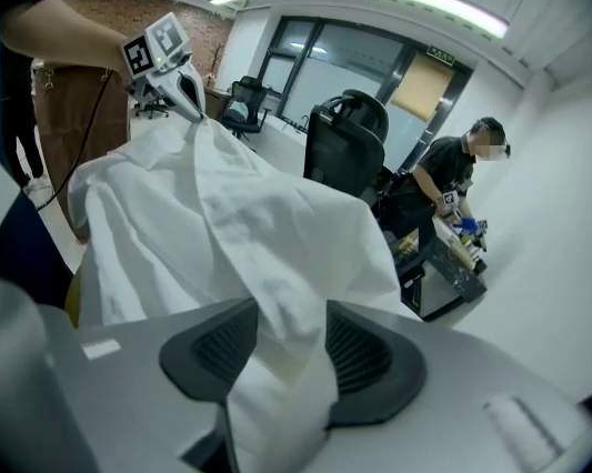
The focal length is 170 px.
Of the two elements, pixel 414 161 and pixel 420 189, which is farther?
pixel 414 161

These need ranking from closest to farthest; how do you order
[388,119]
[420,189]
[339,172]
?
[388,119] < [339,172] < [420,189]

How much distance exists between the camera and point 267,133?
2204 millimetres

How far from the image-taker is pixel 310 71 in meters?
2.09

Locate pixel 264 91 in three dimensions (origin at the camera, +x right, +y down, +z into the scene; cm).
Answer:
(-45.9, -213.6, 194.3)

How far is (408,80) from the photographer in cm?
142.7

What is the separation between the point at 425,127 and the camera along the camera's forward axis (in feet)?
5.25

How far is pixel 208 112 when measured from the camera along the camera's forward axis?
80.22 inches

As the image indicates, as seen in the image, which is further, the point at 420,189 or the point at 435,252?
the point at 420,189

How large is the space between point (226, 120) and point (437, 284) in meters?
2.88

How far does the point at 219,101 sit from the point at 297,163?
4.875 feet

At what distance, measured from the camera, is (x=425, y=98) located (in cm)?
142.1

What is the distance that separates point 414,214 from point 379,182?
157.7 cm

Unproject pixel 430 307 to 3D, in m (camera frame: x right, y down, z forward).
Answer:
(0.985, 0.540, 1.019)

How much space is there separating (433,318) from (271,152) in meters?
2.62

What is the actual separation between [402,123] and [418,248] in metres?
1.94

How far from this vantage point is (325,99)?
7.179ft

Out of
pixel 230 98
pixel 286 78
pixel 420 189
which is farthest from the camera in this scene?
pixel 286 78

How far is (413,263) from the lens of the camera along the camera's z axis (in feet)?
2.92

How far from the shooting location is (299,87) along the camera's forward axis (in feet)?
7.64

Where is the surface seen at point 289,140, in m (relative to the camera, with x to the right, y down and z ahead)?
(-0.088, -1.299, 2.056)

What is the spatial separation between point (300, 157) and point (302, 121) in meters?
1.09

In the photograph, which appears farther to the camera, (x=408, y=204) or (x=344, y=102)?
(x=408, y=204)
